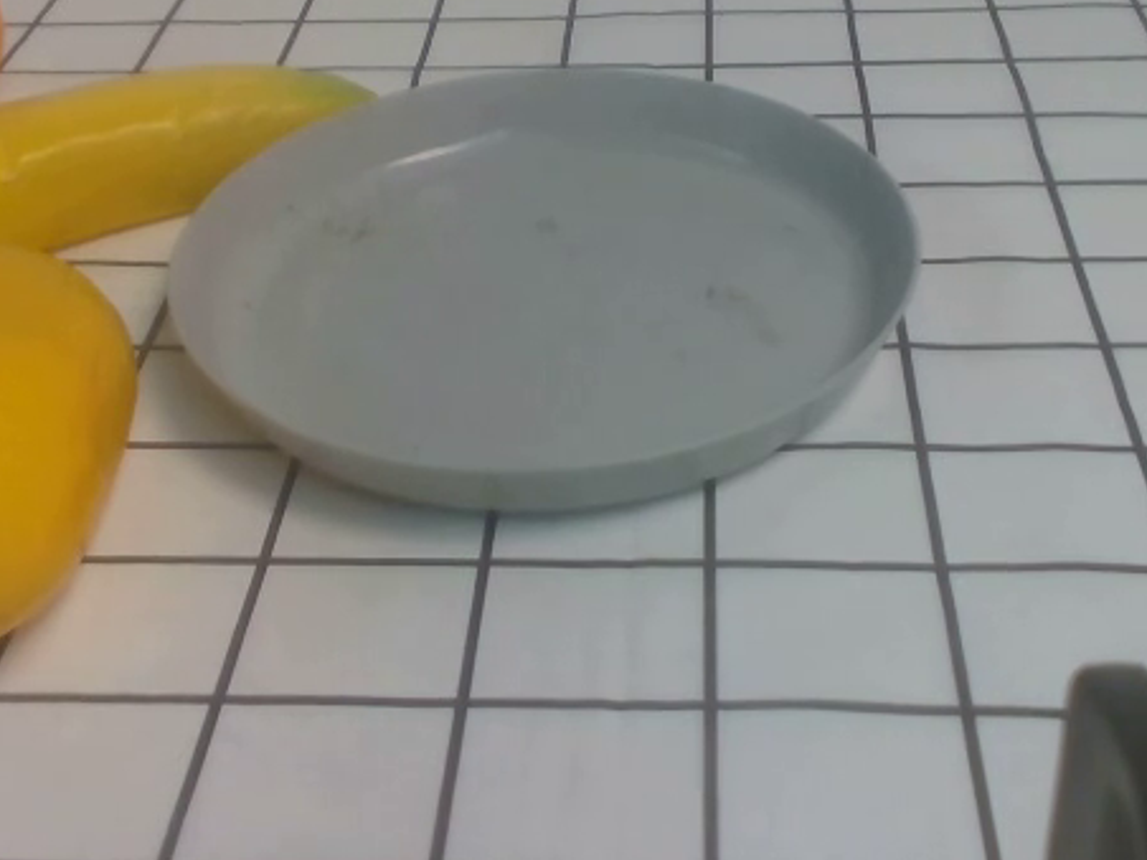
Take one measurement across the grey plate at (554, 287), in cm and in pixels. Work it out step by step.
Real size ≈ 18.8 cm
Edge pixels: (171, 290), (909, 290)
Size in pixels = 909 - 171 = 738 px
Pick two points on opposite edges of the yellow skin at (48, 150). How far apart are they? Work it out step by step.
Real size ≈ 3.9 cm
Edge pixels: (29, 100), (84, 239)
Size in pixels = √((84 - 29)² + (239 - 100)²) = 149 px
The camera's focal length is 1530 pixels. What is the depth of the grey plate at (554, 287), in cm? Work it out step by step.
Depth = focal length × real size / size in pixels = 1530 × 18.8 / 738 = 39.0 cm
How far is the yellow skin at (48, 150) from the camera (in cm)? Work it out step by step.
Depth = focal length × real size / size in pixels = 1530 × 3.9 / 149 = 40.0 cm
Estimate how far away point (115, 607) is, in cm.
33.3
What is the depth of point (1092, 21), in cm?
53.5
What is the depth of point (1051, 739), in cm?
29.3
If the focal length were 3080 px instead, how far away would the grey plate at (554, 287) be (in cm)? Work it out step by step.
Depth = focal length × real size / size in pixels = 3080 × 18.8 / 738 = 78.5 cm
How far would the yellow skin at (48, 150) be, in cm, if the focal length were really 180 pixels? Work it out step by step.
Depth = focal length × real size / size in pixels = 180 × 3.9 / 149 = 4.7 cm
